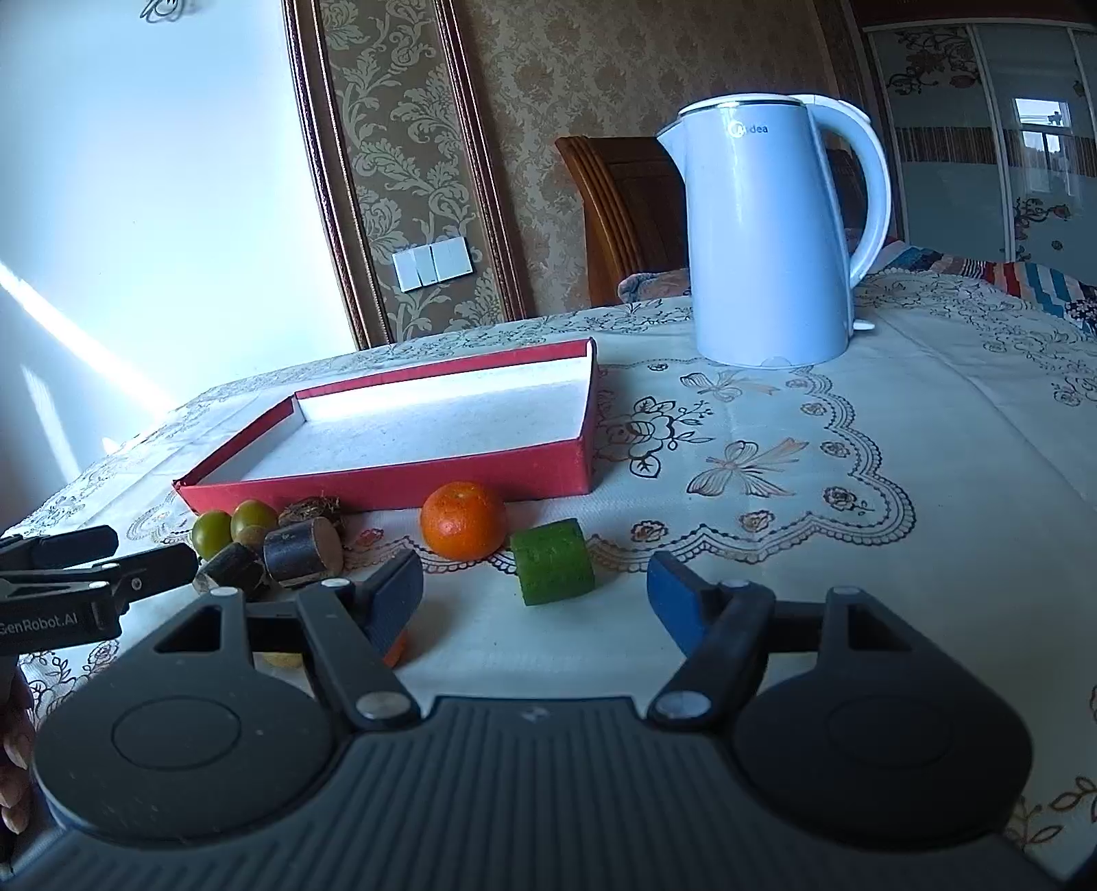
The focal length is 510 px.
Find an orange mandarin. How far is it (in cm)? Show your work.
Pixel: (463, 518)
Edge pixels: (419, 521), (507, 521)
Size in pixels = 507 − 419 = 88 px
Actual size ≈ 4.4 cm
Depth = focal length × actual size / size in pixels = 510 × 4.4 / 88 = 25.5 cm
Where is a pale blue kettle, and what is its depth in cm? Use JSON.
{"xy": [775, 240], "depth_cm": 35.5}
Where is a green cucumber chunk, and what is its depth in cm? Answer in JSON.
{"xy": [554, 561], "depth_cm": 19.5}
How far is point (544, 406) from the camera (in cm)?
39.8
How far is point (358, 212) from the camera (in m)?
0.966
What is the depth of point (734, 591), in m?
0.091
